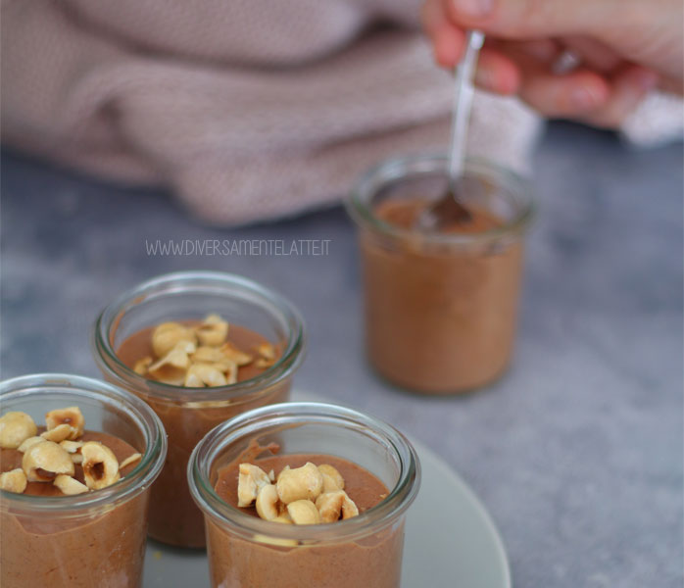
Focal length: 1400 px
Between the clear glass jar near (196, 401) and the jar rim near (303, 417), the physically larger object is the clear glass jar.
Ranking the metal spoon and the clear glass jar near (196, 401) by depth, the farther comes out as the metal spoon.
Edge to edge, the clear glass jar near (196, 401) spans 0.06 m.
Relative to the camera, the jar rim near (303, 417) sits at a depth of 0.42 m.
